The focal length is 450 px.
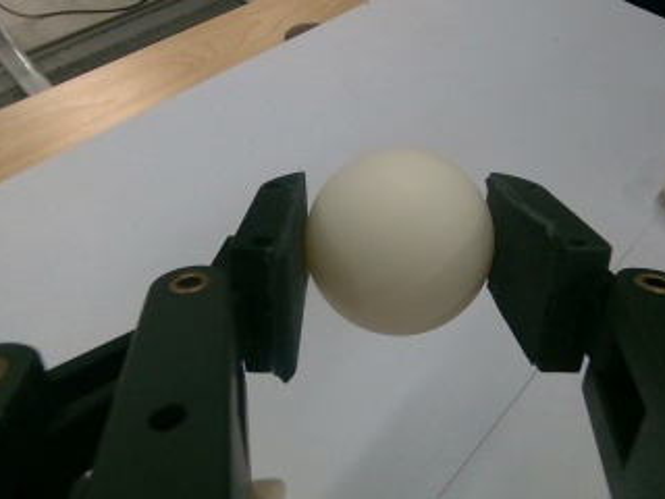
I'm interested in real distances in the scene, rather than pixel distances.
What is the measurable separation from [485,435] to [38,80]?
1599mm

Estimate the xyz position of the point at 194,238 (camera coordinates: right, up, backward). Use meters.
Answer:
(-0.078, 0.006, -0.263)

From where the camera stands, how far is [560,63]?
36.3 centimetres

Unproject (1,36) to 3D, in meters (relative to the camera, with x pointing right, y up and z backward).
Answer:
(-1.005, 0.649, -1.448)

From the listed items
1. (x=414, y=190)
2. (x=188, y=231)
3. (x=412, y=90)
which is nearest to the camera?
(x=414, y=190)

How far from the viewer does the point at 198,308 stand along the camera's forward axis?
0.239ft

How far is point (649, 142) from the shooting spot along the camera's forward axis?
30.9 cm

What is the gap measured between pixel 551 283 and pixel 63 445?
0.270ft

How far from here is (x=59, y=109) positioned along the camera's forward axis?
1.192ft

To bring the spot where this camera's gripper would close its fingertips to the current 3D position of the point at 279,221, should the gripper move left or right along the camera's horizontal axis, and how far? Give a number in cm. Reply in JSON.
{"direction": "left", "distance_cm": 2.3}

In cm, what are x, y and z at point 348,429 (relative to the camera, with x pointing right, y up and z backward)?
(0.7, -8.1, -20.2)

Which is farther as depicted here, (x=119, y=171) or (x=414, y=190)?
(x=119, y=171)

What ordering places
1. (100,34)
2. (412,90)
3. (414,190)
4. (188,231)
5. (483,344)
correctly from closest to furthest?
(414,190)
(483,344)
(188,231)
(412,90)
(100,34)

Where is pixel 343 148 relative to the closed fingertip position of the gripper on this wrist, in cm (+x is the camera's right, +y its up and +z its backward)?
(-0.5, 6.3, -19.7)

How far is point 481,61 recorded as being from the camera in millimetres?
363

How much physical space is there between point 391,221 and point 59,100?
373 millimetres

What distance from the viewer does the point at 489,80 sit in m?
0.348

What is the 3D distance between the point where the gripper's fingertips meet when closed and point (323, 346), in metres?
0.131

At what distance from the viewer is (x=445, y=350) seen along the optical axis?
223mm

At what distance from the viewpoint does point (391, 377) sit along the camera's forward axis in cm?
21.6

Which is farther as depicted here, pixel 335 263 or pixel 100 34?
pixel 100 34

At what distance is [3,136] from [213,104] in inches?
6.17

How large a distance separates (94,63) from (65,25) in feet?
0.903

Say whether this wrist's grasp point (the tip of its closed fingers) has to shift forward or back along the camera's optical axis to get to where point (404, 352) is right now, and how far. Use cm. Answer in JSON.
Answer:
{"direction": "forward", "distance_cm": 11.6}

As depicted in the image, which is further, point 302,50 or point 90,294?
point 302,50

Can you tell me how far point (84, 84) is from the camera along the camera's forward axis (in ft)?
1.251

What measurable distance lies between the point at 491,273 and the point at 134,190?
24.2 cm
